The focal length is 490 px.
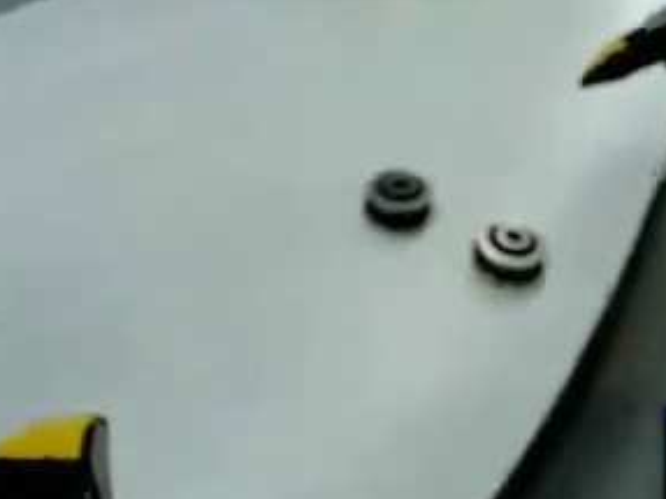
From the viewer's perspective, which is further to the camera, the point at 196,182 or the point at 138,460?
the point at 196,182

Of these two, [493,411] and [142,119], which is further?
[142,119]

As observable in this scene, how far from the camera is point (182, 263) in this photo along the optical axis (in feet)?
0.953

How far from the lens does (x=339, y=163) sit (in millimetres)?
361

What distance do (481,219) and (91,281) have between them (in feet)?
0.827

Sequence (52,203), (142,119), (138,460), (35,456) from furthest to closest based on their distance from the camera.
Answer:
(142,119), (52,203), (138,460), (35,456)

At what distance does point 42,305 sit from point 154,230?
90 mm

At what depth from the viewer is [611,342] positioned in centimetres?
24.5

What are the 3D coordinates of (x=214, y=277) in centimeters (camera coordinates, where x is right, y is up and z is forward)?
(-6.9, -1.7, 28.3)

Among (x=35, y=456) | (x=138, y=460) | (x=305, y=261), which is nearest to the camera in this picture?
(x=35, y=456)

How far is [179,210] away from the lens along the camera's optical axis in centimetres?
32.6

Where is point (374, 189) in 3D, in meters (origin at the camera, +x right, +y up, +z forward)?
(0.026, 0.038, 0.306)

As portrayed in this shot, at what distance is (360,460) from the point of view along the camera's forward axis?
0.202m

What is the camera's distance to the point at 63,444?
90 millimetres

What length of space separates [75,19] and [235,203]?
0.640 meters

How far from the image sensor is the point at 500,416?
0.212m

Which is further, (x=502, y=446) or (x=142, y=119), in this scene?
(x=142, y=119)

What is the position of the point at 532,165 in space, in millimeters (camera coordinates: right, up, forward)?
(154, 62, 353)

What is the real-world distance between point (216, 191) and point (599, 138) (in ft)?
1.072

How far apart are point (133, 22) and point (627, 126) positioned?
684 mm

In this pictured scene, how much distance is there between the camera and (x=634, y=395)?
0.212m

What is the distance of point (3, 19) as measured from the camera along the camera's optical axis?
2.565 ft

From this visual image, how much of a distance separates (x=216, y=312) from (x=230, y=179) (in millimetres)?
120
